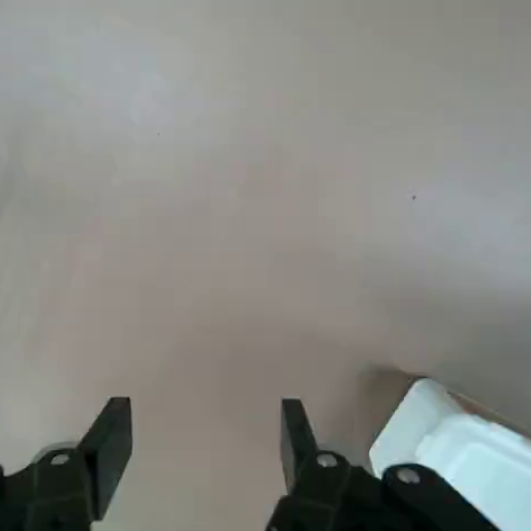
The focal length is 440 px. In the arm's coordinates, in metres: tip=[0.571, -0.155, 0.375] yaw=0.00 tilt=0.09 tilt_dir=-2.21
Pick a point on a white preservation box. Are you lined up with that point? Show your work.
White preservation box: pixel (524, 486)
Where the gripper would land: (245, 256)
Gap right in the picture ≈ 0.276 m
Gap up in the picture ≈ -0.205 m
Picture right, in the arm's axes = (cos(yaw), sin(yaw)) = (cos(0.00), sin(0.00)) = (1.000, 0.000)
Picture up, in the arm's axes = (-sin(yaw), cos(yaw)) = (0.000, 1.000)
Move = gap right × picture right + gap up × picture up = 0.276 × (1.000, 0.000) + (-0.205) × (0.000, 1.000) = (0.276, -0.205) m
New position = tip + move = (0.571, -0.155) + (0.276, -0.205) = (0.847, -0.360) m
Distance to move = √(0.276² + (-0.205)²) = 0.344 m
Lined up (within 0.02 m)? 0.344 ≥ 0.02, so no
